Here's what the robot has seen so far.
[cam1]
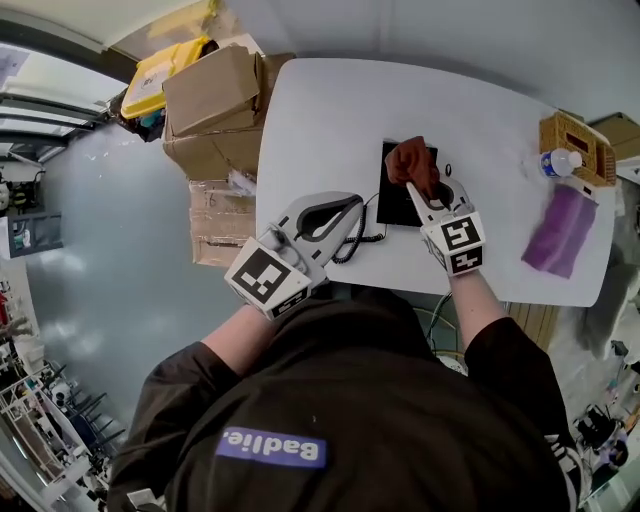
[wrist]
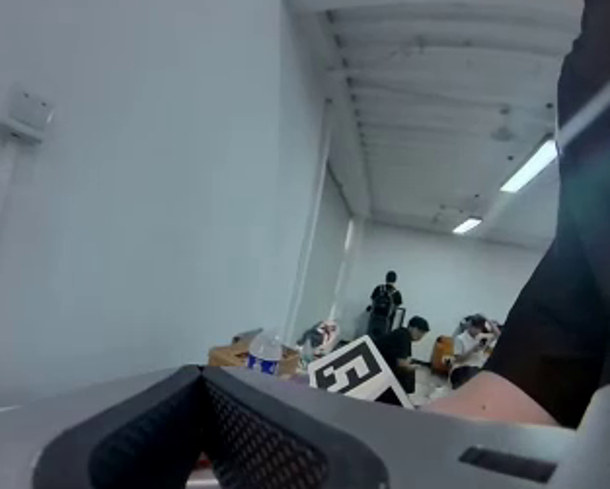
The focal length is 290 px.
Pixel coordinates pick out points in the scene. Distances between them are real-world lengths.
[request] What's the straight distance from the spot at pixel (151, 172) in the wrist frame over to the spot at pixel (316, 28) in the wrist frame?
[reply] 142.7 cm.
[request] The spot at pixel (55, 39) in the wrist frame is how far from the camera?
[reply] 32.0 cm.
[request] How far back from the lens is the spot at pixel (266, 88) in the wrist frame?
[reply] 115.9 cm.
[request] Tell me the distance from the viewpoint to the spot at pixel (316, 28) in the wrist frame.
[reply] 147.7 cm.
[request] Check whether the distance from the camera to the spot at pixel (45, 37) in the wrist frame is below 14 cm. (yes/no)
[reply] No.
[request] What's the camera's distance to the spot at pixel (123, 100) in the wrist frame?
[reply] 50.3 cm.
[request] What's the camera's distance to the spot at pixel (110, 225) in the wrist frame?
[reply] 53.5 cm.
